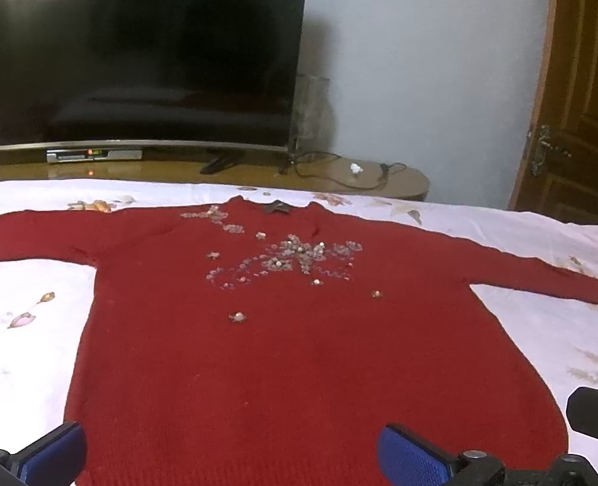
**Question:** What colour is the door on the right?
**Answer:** Brown

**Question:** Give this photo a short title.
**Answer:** Garment spread out on a bed

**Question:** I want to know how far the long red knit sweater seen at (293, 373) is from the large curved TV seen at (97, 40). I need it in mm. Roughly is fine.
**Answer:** Just about 1032 millimetres.

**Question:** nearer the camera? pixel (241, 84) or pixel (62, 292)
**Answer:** Pixel (62, 292).

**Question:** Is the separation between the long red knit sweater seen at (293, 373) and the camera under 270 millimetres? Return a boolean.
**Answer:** false

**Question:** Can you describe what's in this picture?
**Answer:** A red sweater with floral decoration lies spread out on a flowered sheet, with a large TV behind it, a door to the right and parts of a gripper at the bottom.

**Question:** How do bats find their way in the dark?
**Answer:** Many bats make high-pitched sounds and listen for the echoes.

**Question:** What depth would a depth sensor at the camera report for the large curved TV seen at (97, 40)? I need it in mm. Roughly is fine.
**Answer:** I'd estimate 991 millimetres.

